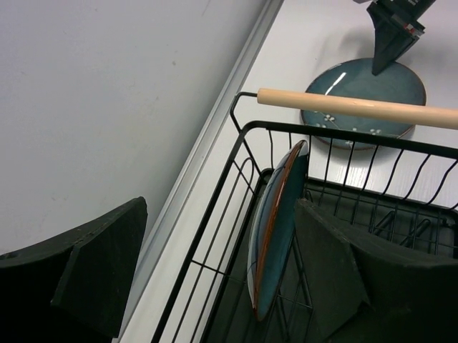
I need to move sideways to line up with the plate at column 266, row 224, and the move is 38 millimeters to the right.
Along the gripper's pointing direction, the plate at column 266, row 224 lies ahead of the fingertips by 43 millimeters.
